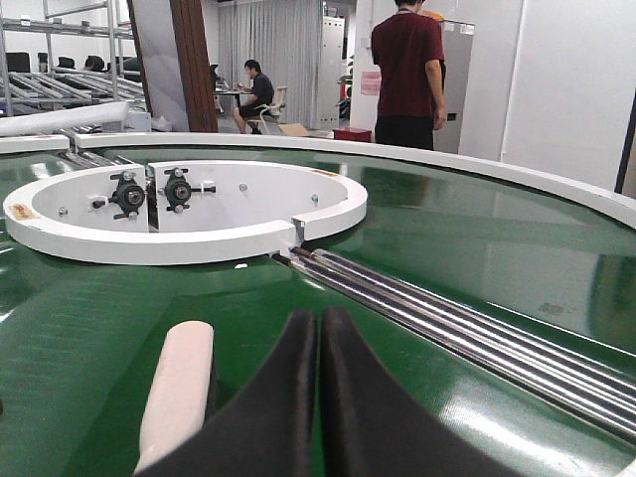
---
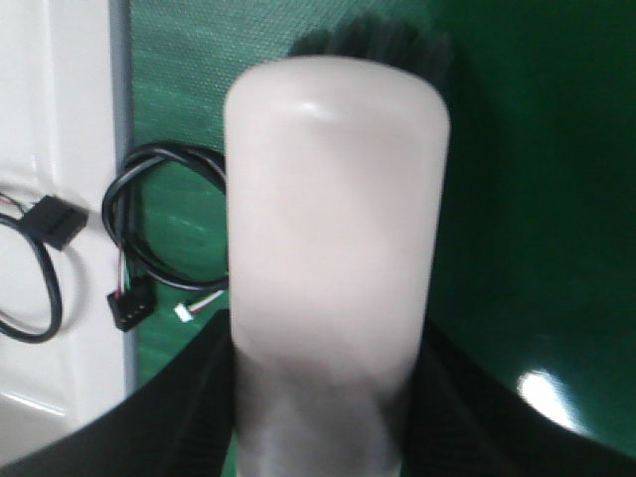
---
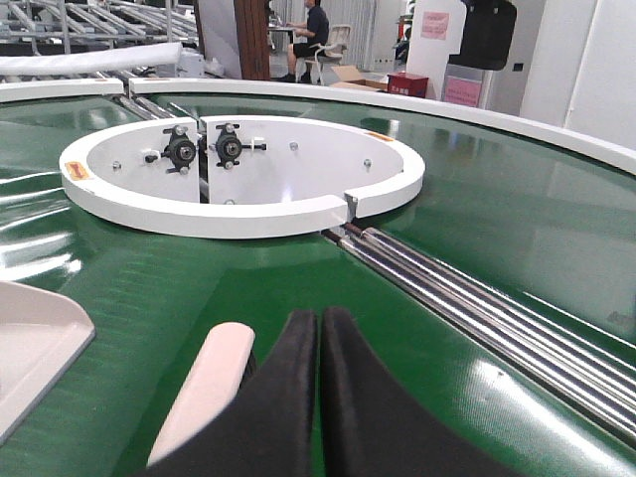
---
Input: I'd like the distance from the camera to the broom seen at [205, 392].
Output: 13.1 inches
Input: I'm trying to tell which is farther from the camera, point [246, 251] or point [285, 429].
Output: Point [246, 251]
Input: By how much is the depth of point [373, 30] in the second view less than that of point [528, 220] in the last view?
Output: 26.2 inches
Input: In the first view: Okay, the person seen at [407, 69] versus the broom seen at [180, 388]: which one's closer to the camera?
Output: The broom
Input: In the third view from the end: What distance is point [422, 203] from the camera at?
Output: 41.6 inches
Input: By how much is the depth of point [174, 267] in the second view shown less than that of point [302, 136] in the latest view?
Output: 38.9 inches
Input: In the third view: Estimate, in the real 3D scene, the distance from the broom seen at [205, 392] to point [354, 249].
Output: 14.2 inches
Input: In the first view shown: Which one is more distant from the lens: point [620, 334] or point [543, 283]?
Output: Point [543, 283]
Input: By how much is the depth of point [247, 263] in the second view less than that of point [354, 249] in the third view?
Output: 22.4 inches
